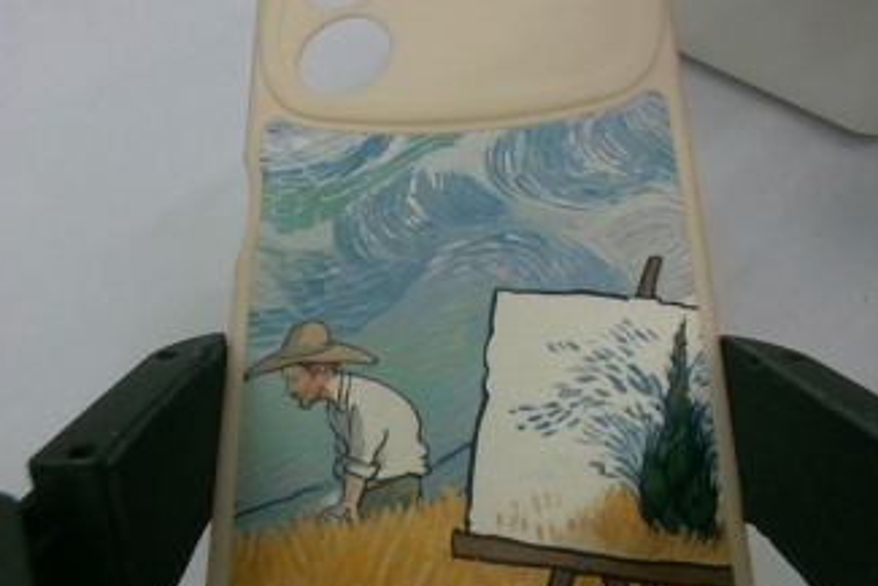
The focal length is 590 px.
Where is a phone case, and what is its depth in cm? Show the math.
Position in the image: (479, 492)
Edges: (233, 324), (711, 324)
Apparent size = 711 - 233 = 478 px
Physical size: about 6.8 cm
Depth = focal length * physical size / apparent size = 590 * 6.8 / 478 = 8.4 cm
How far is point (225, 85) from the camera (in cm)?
26.1
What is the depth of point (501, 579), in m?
0.074
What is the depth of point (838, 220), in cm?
21.3
